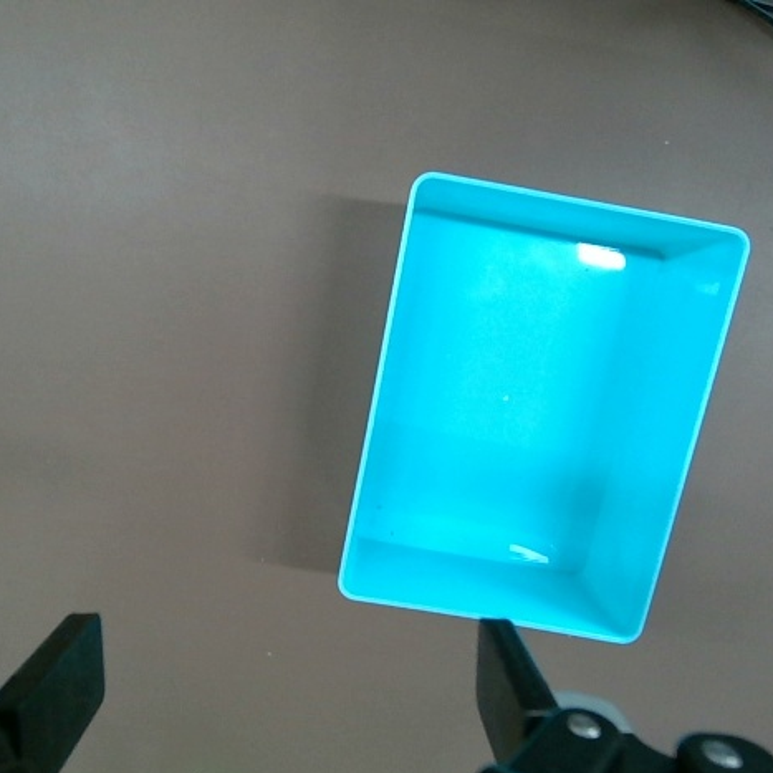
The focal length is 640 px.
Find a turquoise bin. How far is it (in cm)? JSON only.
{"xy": [556, 323], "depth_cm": 55.5}
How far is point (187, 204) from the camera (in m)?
0.542
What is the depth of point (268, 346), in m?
0.562
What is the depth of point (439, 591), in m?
0.516
